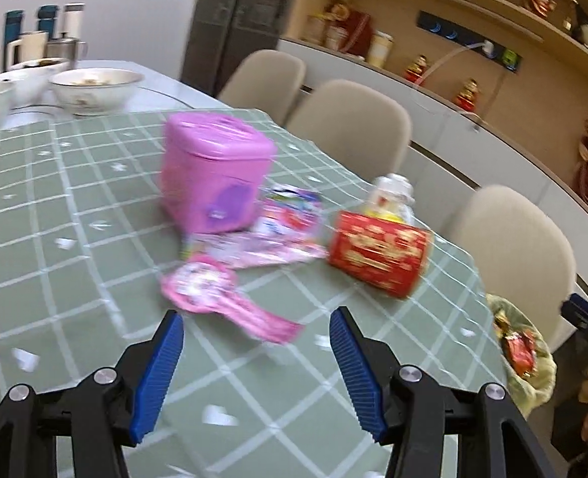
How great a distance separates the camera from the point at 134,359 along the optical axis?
3.02 inches

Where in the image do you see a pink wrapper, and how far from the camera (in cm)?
[226,298], 19.8 cm

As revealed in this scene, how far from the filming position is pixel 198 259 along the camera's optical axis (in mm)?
221

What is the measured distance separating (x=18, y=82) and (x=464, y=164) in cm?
119.8

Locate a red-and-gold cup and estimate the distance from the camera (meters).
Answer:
(379, 255), 0.255 meters

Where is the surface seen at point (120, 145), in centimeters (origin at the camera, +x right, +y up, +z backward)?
(-22.6, 12.6, -34.6)

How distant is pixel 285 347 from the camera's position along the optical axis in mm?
205

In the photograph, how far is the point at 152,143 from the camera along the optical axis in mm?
376

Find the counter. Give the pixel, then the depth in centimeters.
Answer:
(7, 243), 17.1 centimeters

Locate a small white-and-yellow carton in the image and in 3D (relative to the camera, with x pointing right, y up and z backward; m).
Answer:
(391, 195), at (0.109, 0.048, -0.329)

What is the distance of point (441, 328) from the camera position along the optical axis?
0.28 meters

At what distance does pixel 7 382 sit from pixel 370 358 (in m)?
0.19

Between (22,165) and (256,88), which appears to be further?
(256,88)

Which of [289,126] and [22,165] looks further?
[289,126]

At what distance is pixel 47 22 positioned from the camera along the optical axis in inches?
20.06

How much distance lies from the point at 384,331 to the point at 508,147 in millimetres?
902

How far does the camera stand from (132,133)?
38.4 centimetres

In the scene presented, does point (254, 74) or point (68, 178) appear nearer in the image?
point (68, 178)

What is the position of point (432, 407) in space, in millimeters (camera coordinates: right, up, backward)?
(36, -41, -63)

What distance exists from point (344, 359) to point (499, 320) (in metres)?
0.54

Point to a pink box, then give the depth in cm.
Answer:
[215,182], 21.9 cm

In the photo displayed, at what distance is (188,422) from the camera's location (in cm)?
14.0
